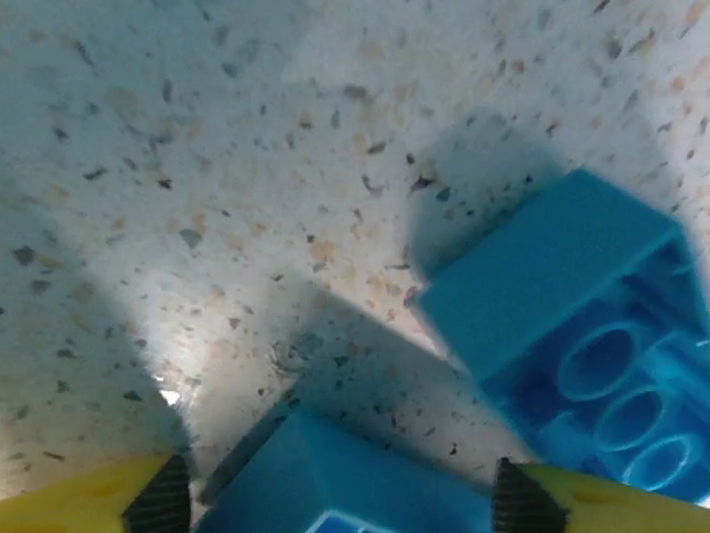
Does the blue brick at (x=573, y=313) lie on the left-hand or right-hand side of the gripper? Right.
